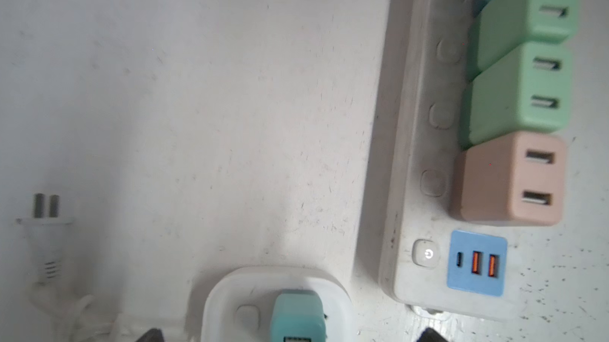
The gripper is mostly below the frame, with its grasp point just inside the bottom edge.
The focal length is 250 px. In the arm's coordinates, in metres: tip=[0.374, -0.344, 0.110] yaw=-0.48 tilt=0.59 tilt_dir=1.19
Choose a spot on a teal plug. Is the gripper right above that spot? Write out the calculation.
Teal plug: at (297, 329)
Going straight down, the gripper lands at: (291, 319)
Offset right in the image ≈ 0.002 m
Offset up in the image ≈ -0.004 m
Image right, in the arm's axes = (cos(yaw), sin(yaw)) = (cos(-0.48), sin(-0.48)) = (0.887, -0.462)
Image up, in the arm's axes = (-sin(yaw), cos(yaw)) = (0.462, 0.887)
Move = offset right × image right + offset up × image up = 0.002 × (0.887, -0.462) + (-0.004) × (0.462, 0.887) = (0.000, -0.004) m
Goal = tip + move = (0.374, -0.344) + (0.000, -0.004) = (0.374, -0.348) m
Distance to move = √(0.000² + (-0.004)²) = 0.004 m
Lined up (within 0.02 m)? 0.004 < 0.02, so yes
